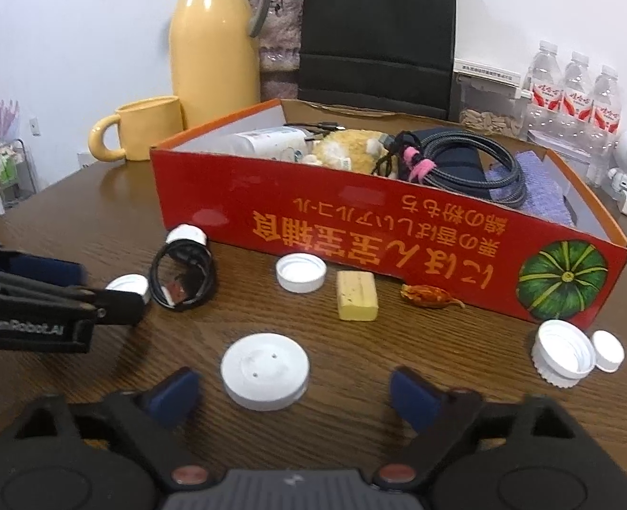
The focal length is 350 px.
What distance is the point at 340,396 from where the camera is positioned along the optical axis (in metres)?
0.153

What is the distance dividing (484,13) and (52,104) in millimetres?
1448

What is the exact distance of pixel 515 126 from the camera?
0.451 m

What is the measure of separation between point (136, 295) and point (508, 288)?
0.209 metres

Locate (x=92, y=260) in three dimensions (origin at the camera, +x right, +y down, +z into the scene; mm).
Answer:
(-172, 1, 239)

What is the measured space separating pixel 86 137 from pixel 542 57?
1.334 m

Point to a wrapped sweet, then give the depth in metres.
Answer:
[427,296], 0.199 metres

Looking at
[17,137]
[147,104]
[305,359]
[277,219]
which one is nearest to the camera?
[305,359]

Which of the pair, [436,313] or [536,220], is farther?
[436,313]

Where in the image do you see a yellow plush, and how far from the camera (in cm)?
(345, 150), 26.8 cm

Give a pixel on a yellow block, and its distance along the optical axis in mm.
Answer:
[357, 296], 195 mm

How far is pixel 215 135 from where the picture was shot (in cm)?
29.9

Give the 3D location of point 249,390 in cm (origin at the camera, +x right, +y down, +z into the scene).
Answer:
(-2.7, 5.8, 14.4)

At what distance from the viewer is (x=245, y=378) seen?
0.150 meters

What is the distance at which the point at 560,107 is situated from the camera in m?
0.449

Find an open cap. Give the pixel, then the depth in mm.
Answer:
(301, 273), 215 mm

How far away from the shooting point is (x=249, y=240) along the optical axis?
0.243 meters

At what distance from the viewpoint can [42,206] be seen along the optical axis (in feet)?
1.096

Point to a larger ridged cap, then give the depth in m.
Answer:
(563, 353), 0.153 m

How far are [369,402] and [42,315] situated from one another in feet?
0.467

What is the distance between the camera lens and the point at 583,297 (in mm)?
169

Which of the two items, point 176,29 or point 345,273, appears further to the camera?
point 176,29

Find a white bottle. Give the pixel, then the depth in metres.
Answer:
(271, 140), 0.269 metres
